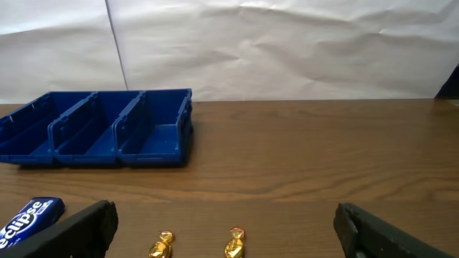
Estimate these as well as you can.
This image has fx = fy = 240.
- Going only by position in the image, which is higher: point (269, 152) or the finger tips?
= point (269, 152)
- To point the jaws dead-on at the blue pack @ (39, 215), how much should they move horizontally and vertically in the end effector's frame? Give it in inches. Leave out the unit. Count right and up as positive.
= (-9.0, -5.8)
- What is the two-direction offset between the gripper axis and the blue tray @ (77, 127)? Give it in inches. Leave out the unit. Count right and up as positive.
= (-10.6, -4.5)
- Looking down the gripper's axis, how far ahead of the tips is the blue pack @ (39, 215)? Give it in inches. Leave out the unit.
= 4.7
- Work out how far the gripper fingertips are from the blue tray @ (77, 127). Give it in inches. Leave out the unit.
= 16.1
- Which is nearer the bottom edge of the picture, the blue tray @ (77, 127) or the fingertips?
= the fingertips
